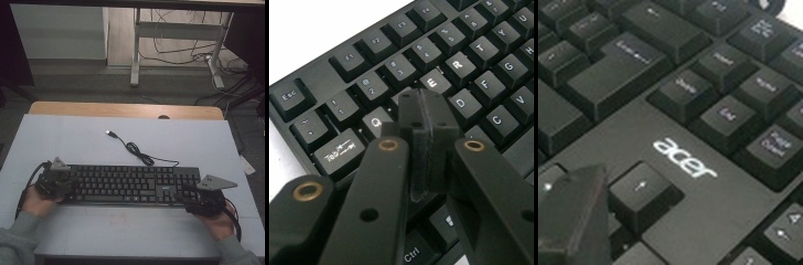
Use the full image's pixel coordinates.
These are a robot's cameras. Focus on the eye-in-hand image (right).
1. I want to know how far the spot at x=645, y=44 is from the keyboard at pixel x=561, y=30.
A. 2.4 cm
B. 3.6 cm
B
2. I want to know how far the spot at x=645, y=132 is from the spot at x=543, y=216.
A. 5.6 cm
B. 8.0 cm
B
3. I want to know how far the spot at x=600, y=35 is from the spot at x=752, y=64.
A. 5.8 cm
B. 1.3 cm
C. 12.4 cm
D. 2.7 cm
A
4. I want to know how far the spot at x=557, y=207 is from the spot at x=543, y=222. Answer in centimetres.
0.6 cm
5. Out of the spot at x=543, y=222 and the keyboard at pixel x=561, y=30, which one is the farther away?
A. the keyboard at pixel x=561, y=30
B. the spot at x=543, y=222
A
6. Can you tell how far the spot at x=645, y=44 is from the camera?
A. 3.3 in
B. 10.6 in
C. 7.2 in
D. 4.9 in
C
